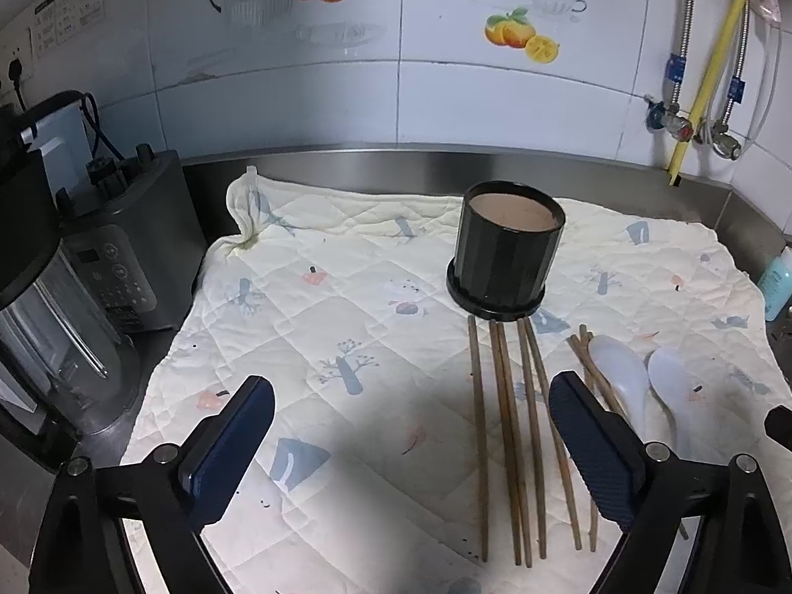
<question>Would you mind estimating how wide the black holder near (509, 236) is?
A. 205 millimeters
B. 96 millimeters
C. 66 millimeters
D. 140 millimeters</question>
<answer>B</answer>
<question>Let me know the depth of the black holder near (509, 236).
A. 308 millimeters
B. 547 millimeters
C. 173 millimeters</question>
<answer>A</answer>
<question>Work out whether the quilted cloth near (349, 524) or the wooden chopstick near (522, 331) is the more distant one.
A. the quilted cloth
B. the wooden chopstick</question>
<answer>B</answer>
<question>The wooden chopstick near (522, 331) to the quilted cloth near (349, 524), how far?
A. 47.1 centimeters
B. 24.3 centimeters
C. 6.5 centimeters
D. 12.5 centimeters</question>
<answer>B</answer>
